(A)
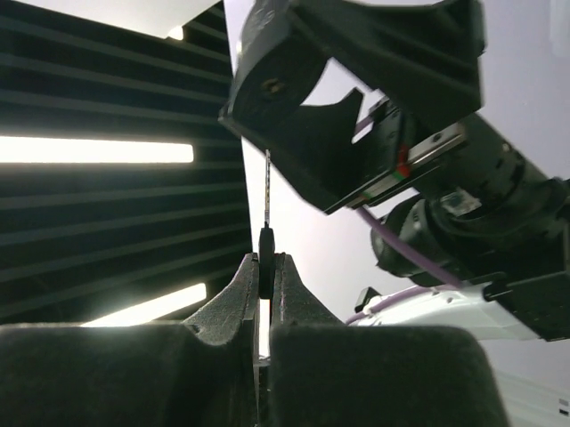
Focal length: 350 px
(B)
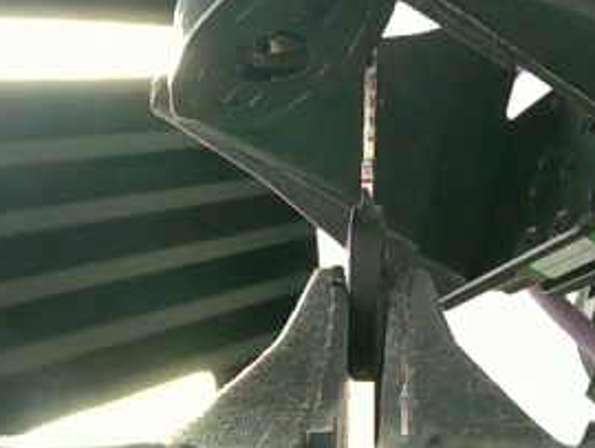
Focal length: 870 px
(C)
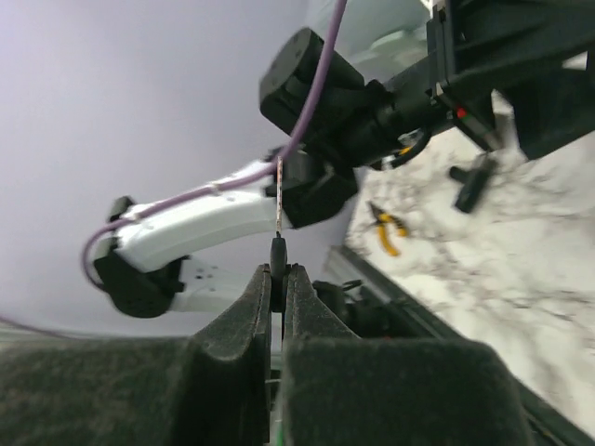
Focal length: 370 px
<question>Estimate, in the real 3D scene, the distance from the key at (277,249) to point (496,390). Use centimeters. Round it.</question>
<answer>11cm</answer>
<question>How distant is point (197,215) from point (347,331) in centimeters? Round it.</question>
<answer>30cm</answer>
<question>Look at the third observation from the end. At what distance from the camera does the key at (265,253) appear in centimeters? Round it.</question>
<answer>13cm</answer>
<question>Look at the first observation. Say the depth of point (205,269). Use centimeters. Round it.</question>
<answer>246cm</answer>
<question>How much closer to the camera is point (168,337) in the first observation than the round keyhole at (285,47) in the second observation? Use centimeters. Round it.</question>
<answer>11cm</answer>
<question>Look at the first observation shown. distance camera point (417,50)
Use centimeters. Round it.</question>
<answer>14cm</answer>
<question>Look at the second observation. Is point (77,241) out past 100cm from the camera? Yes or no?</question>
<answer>Yes</answer>
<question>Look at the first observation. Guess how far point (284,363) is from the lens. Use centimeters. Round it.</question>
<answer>3cm</answer>
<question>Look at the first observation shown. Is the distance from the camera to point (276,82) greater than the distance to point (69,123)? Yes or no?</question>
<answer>No</answer>
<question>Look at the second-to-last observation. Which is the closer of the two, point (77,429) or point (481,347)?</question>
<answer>Point (481,347)</answer>
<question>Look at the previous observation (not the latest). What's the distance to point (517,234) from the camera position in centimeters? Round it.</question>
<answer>18cm</answer>
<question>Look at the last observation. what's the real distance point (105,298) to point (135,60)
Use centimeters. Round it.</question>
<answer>47cm</answer>
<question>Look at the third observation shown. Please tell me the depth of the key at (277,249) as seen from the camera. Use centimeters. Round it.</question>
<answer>14cm</answer>
